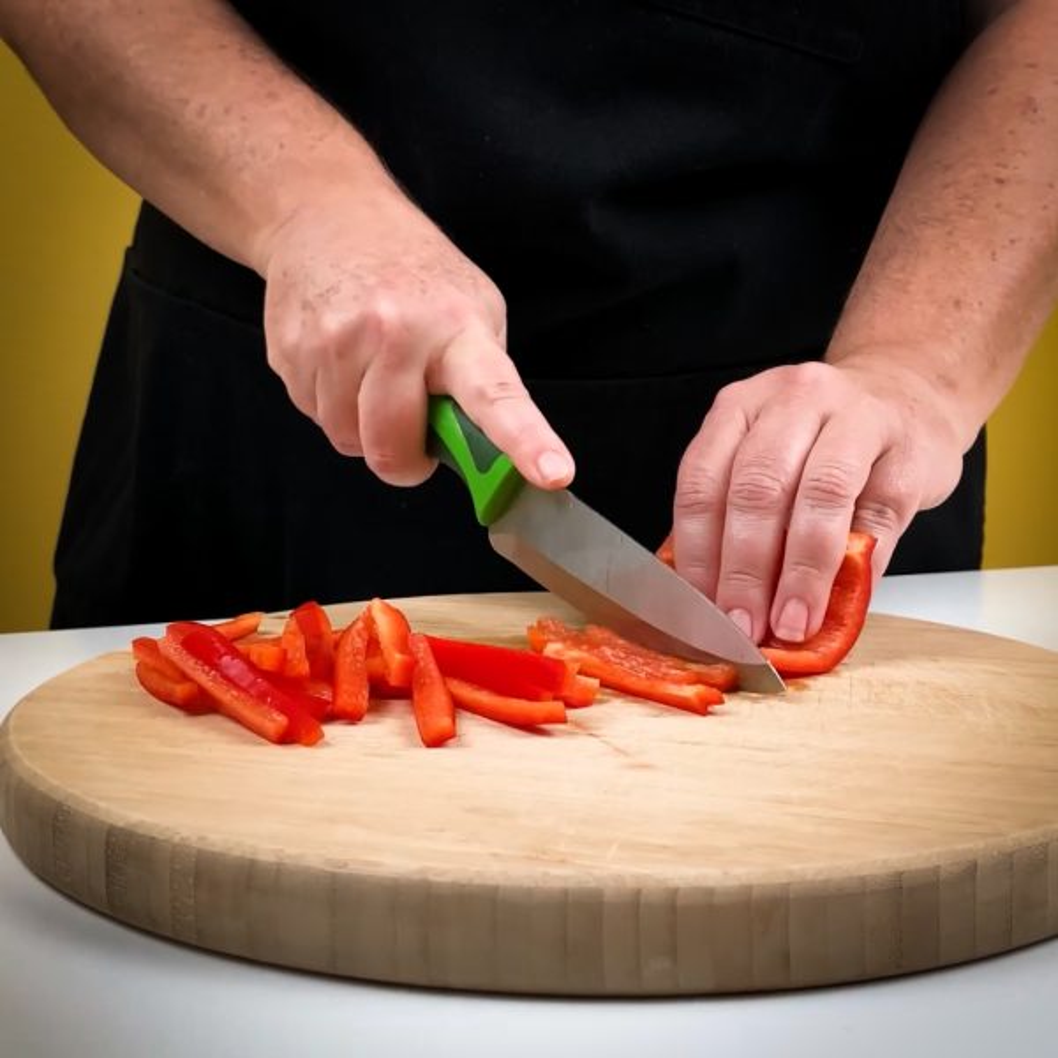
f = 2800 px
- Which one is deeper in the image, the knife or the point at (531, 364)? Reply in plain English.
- Checking the point at (531, 364) against the knife, the farther from the camera turns out to be the point at (531, 364).
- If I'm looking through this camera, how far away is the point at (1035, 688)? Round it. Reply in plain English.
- The camera depth at the point at (1035, 688) is 92cm.
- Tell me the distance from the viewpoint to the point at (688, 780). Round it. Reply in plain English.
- The estimated depth of the point at (688, 780) from the camera is 82cm.
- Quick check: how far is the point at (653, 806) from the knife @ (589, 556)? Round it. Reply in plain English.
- From the point at (653, 806) to the knife @ (589, 556) it is 16cm.
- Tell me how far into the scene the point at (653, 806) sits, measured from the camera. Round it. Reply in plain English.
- The image puts the point at (653, 806) at a depth of 80cm.
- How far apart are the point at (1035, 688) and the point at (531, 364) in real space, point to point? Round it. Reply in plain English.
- The point at (531, 364) lies at a distance from the point at (1035, 688) of about 28cm.
